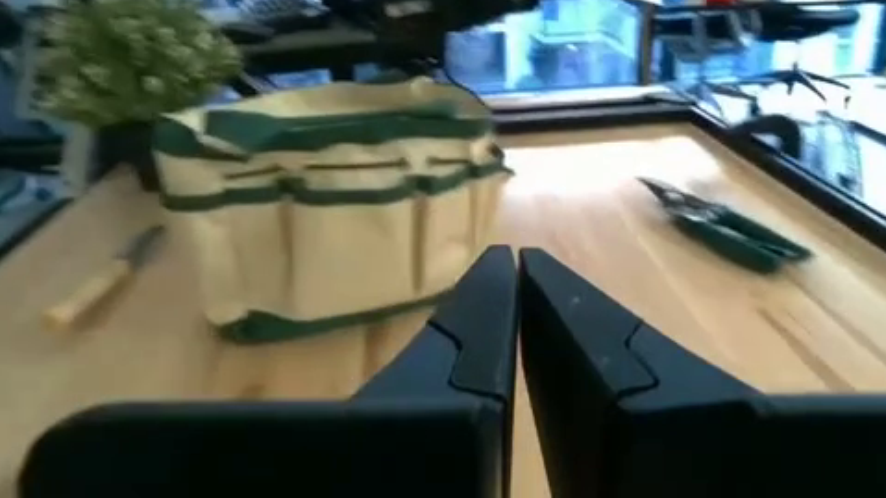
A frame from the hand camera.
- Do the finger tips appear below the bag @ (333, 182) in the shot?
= yes
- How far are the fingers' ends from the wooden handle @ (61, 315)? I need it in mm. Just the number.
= 400
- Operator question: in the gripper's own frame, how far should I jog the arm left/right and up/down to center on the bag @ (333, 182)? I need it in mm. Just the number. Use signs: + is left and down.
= (89, 77)
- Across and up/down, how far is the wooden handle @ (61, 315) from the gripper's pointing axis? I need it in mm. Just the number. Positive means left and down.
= (276, 172)
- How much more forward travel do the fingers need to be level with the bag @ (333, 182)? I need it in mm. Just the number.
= 230
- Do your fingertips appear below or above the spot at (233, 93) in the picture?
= below
